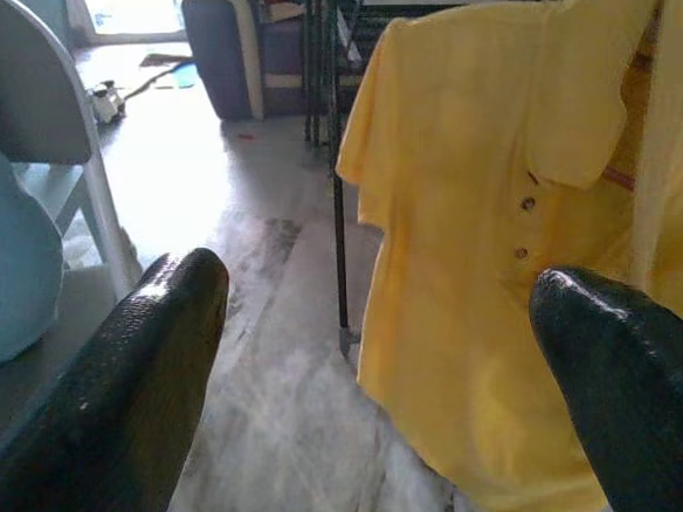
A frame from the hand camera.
How far are the surface at (x=398, y=55) and the surface at (x=338, y=510) from each other?
1) 224 millimetres
2) 127 millimetres
3) 396 millimetres
4) 701 millimetres
Answer:
4
What's the z-distance of the surface at (x=112, y=348) from the camera?
1) 104 millimetres
2) 263 millimetres
3) 66 millimetres
4) 165 millimetres
Answer:
3
What is the depth value of the surface at (x=628, y=507)?
1) 16 millimetres
2) 33 millimetres
3) 71 millimetres
4) 7 millimetres
Answer:
3
So how far away from us is the surface at (x=470, y=246) in this picture?
1) 458 millimetres
2) 225 millimetres
3) 54 millimetres
4) 110 millimetres
Answer:
1
